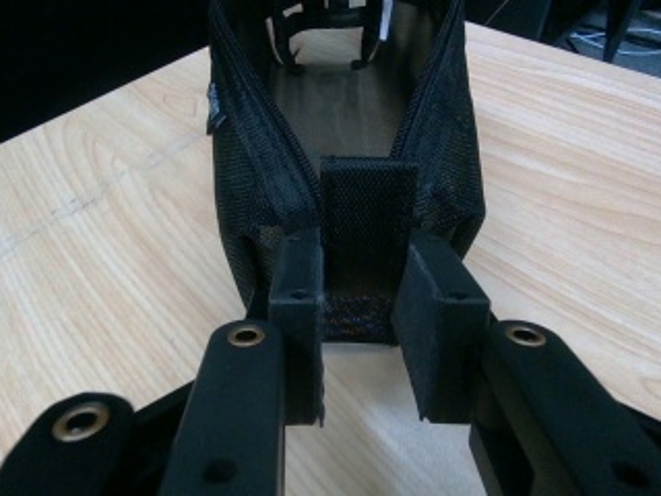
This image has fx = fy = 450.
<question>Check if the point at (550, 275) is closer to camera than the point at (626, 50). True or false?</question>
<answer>true</answer>
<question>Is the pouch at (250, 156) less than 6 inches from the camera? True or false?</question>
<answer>true</answer>
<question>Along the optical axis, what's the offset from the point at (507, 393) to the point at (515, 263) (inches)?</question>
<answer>4.4 inches</answer>
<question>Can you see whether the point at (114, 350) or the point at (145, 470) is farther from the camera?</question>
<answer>the point at (114, 350)</answer>
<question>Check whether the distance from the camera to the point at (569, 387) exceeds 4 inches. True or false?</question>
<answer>false</answer>
